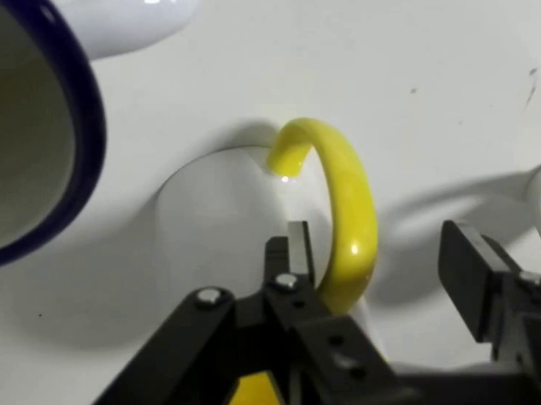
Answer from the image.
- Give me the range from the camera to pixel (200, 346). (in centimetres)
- 10.1 cm
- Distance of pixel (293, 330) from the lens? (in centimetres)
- 10.1 cm
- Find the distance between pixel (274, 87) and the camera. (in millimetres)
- 195 mm
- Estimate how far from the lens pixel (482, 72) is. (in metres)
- 0.210 m
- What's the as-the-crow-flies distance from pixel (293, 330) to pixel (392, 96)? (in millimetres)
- 138 mm
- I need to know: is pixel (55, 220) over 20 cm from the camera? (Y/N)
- N
